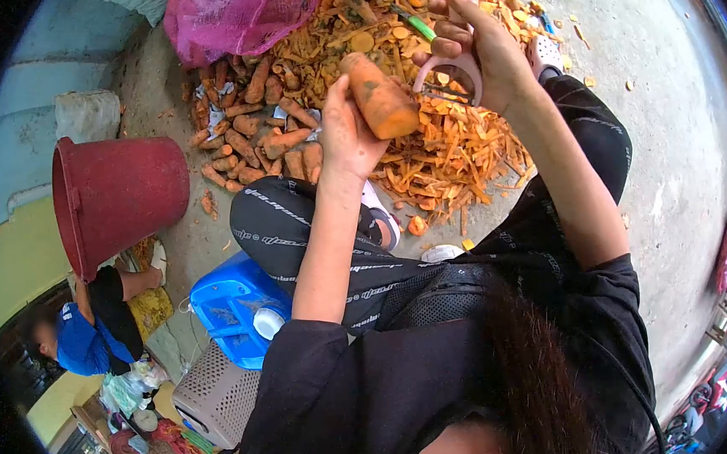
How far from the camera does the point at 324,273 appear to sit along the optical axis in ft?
1.006

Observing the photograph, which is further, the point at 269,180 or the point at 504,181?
the point at 504,181

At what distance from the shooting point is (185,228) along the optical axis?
0.899 m

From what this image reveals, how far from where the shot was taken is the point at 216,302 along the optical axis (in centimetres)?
50.7

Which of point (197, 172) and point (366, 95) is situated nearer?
point (366, 95)

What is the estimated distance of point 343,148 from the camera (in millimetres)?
259

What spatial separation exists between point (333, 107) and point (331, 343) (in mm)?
277

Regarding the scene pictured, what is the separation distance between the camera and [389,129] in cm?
25.9

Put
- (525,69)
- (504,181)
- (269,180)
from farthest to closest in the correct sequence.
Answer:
(504,181), (269,180), (525,69)

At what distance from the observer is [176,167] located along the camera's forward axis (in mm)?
785

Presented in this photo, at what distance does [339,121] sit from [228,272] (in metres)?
0.385

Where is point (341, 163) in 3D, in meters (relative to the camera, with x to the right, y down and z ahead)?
(-0.024, -0.066, 0.267)

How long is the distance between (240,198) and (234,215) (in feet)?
0.083

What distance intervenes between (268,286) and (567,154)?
0.507 m

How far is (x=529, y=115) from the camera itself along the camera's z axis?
17.9cm

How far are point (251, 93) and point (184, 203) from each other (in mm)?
539

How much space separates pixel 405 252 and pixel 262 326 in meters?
0.433

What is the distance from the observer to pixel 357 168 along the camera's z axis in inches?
10.95

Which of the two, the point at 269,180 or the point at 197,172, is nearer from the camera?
the point at 269,180

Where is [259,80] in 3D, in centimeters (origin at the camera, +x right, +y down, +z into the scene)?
(-29.0, -39.7, 59.2)

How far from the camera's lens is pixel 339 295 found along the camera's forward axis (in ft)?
1.072

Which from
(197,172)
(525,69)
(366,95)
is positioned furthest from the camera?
(197,172)

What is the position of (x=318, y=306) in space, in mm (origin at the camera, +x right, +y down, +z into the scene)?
(-57, 99, 313)
